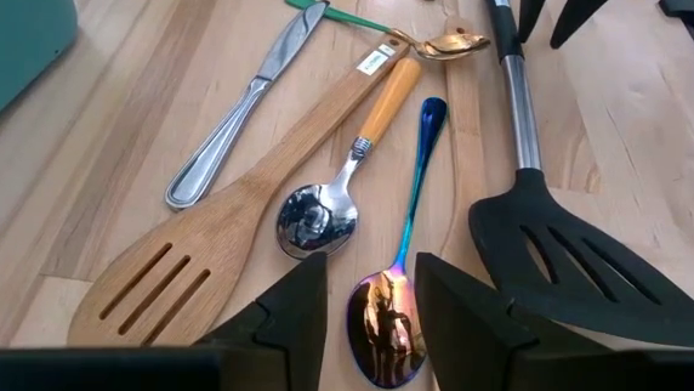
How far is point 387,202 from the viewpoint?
236mm

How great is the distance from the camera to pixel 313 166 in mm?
240

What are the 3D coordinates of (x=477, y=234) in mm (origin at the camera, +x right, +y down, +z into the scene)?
(66, 20, 199)

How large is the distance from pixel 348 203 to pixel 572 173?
0.538 feet

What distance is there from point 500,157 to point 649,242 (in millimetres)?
107

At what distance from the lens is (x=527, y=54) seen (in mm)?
337

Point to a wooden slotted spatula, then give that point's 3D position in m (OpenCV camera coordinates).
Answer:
(227, 227), at (-0.062, 0.017, 0.201)

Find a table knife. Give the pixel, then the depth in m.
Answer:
(232,118), 0.248 m

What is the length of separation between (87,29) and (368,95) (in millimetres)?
203

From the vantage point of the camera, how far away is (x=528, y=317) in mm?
69

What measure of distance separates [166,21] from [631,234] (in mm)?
354

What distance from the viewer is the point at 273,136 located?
0.25m

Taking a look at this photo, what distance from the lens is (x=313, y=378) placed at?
0.275 feet

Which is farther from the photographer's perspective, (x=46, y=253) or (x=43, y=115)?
(x=43, y=115)

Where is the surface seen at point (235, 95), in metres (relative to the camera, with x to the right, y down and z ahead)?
(-0.074, -0.067, 0.262)

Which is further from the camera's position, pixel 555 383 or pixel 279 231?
pixel 279 231

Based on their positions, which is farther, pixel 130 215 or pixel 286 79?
pixel 286 79

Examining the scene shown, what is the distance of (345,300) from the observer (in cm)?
20.0

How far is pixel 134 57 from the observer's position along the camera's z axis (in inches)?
10.46
